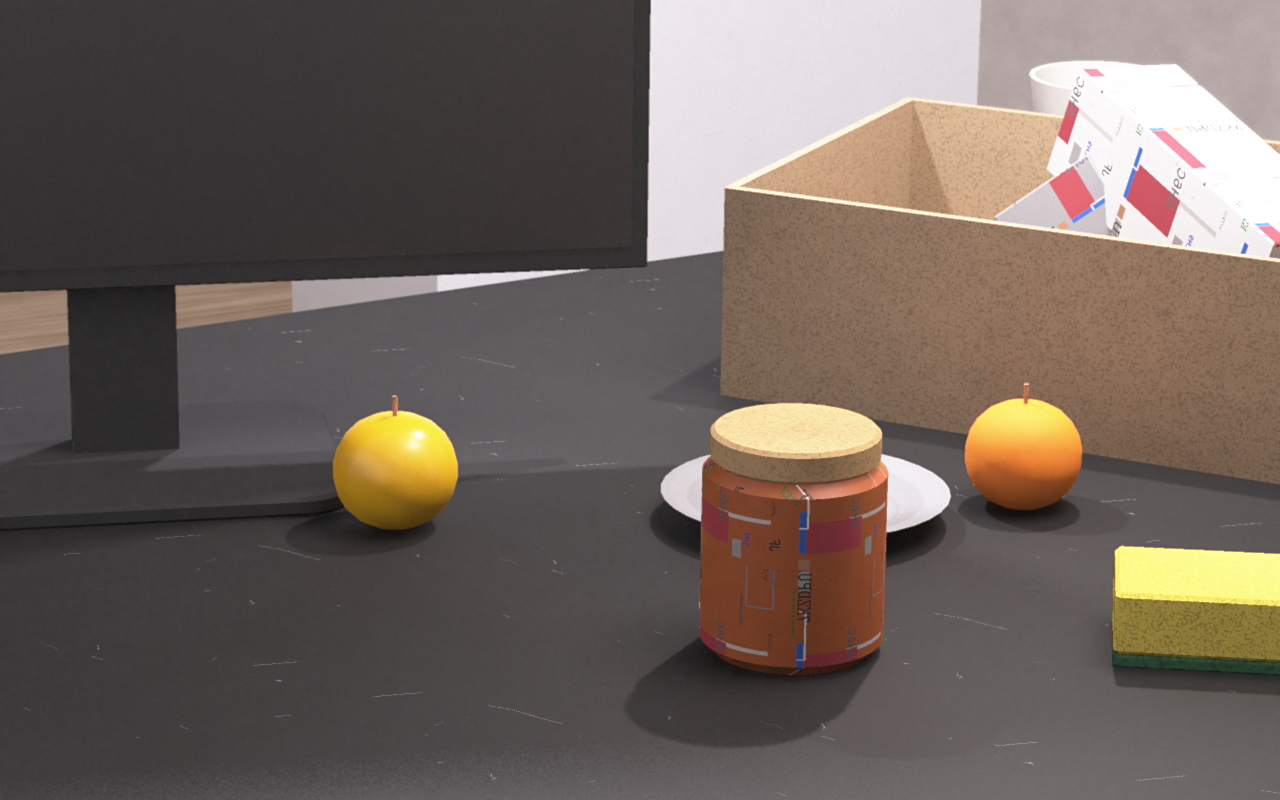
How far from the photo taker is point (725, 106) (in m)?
3.368

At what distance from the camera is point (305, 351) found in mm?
2181

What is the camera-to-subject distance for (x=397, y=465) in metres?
1.854

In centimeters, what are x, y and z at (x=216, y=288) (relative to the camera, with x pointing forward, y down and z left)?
(502.8, -14.9, 56.8)

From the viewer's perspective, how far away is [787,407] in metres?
1.735

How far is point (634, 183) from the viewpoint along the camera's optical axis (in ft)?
6.458

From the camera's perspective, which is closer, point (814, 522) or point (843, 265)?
point (814, 522)

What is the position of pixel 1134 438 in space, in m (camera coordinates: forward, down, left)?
(2.002, 0.021, -0.264)

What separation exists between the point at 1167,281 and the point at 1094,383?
0.072 meters

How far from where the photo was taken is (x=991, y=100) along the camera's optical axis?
5.465 m

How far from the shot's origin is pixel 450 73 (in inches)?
76.04

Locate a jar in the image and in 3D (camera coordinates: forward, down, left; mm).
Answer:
(793,539), at (1677, 62, -69)

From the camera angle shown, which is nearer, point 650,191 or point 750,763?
point 750,763

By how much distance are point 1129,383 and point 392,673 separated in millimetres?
494

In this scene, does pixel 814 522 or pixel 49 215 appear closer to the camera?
pixel 814 522

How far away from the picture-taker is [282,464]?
6.399ft

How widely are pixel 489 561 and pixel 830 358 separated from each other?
30.9 cm

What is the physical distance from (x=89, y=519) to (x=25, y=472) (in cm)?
7.0
